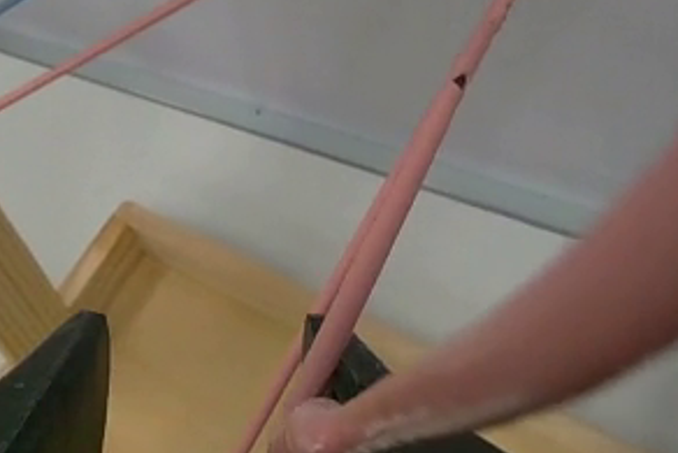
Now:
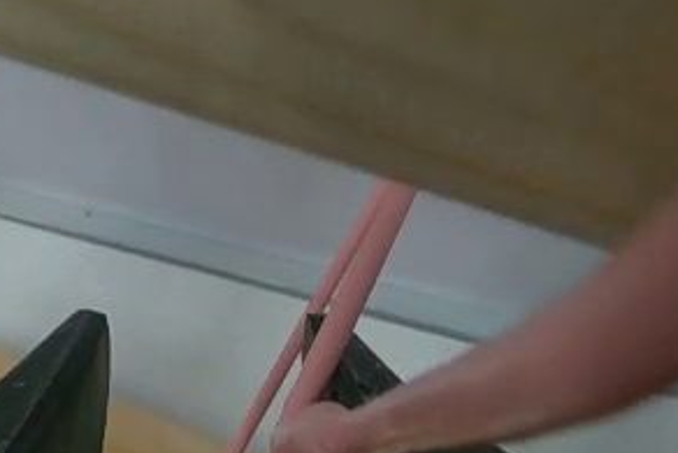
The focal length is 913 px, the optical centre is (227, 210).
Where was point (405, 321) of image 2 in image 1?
[563, 233]
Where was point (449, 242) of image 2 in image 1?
[618, 155]
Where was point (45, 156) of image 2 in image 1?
[225, 51]
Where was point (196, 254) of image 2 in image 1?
[361, 154]
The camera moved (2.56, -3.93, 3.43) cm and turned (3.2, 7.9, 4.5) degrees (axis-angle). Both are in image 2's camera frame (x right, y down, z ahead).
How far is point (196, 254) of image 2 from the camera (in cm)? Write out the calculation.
In image 1: (361, 154)
Lens distortion: small
With the camera's turn undone = (361, 154) rotated by (-3.2, -7.9, -4.5) degrees = (231, 200)
Parallax in y = 200 - 254 = -54 px
Pixels from centre = 200 - 210 = -10 px
Depth = (focal length * move down - pixels from centre * move ahead) / parallax = (913 * (-3.93) - (-10) * 3.43) / (-54) = (-3588.09 - (-34.3)) / (-54) = -3553.79 / (-54) = 65.8 cm
